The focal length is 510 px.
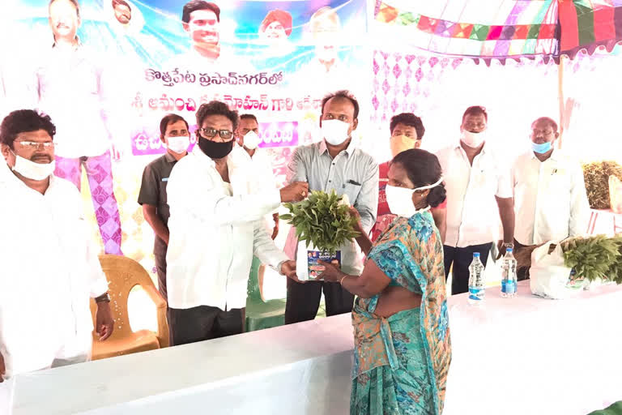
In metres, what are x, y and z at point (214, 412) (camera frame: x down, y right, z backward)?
(0.80, -0.38, -2.01)

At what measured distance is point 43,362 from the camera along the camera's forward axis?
2.53 meters

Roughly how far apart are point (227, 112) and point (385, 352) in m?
1.54

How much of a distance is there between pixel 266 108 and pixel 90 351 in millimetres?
1677

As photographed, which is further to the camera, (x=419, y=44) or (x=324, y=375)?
(x=419, y=44)

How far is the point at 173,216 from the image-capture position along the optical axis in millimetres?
2816

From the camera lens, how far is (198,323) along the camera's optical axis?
2.86 meters

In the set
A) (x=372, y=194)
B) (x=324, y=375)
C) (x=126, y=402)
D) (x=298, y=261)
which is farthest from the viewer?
(x=372, y=194)

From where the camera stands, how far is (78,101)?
2.64m

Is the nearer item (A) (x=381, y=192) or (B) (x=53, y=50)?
(B) (x=53, y=50)

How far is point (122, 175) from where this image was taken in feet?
9.20

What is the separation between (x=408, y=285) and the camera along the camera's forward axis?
2.03m

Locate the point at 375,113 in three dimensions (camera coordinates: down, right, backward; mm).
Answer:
(-648, 442, -3527)

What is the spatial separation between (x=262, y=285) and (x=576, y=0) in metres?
3.31

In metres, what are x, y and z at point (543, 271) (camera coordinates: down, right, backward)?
(0.39, 1.40, -3.10)

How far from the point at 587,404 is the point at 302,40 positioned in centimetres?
281

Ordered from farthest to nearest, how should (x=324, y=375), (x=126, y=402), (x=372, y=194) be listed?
(x=372, y=194)
(x=324, y=375)
(x=126, y=402)

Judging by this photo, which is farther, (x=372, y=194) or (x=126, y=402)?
(x=372, y=194)

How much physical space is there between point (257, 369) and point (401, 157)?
41.6 inches

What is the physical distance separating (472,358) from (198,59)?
216 cm

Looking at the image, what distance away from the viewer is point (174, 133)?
2.87m

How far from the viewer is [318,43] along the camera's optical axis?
3229 millimetres

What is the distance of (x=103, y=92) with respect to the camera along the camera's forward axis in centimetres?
269
